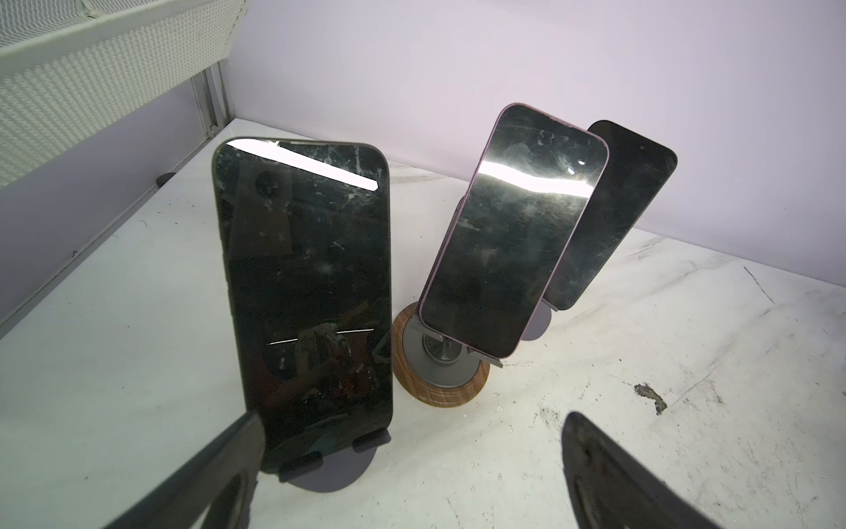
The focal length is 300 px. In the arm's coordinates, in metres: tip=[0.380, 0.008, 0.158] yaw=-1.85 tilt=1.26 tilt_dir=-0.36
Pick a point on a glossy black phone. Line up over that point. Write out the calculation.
Glossy black phone: at (304, 199)
Going straight down, the gripper lands at: (363, 506)
Error right in the image ~ -0.051 m
Error up in the image ~ 0.077 m
Image right, in the arm's axes = (cos(yaw), sin(yaw)) = (cos(-1.85), sin(-1.85)) = (-0.276, -0.961)
Image up, in the arm's axes = (-sin(yaw), cos(yaw)) = (0.961, -0.276)
Move = error right * image right + error up * image up = -0.051 * (-0.276, -0.961) + 0.077 * (0.961, -0.276) = (0.088, 0.028) m
Target = tip + move = (0.380, 0.008) + (0.088, 0.028) = (0.468, 0.036) m
Distance to move = sqrt(0.088**2 + 0.028**2) = 0.092 m
Lined up already (within 0.02 m)? 0.092 >= 0.02, so no
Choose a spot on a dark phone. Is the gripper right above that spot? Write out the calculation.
Dark phone: at (542, 164)
Going straight down, the gripper lands at: (363, 506)
Error right in the image ~ 0.075 m
Error up in the image ~ 0.137 m
Image right, in the arm's axes = (cos(yaw), sin(yaw)) = (cos(-1.85), sin(-1.85)) = (-0.276, -0.961)
Image up, in the arm's axes = (-sin(yaw), cos(yaw)) = (0.961, -0.276)
Move = error right * image right + error up * image up = 0.075 * (-0.276, -0.961) + 0.137 * (0.961, -0.276) = (0.111, -0.110) m
Target = tip + move = (0.380, 0.008) + (0.111, -0.110) = (0.491, -0.102) m
Distance to move = sqrt(0.111**2 + (-0.110)**2) = 0.156 m
Lined up (within 0.02 m)? 0.156 >= 0.02, so no
